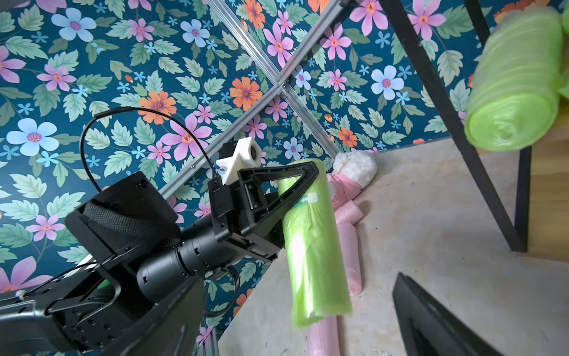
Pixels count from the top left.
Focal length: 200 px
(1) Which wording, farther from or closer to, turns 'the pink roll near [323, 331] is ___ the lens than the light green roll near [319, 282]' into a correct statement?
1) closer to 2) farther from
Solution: 2) farther from
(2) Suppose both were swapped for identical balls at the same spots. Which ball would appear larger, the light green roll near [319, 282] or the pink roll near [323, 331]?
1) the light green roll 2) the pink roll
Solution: 1) the light green roll
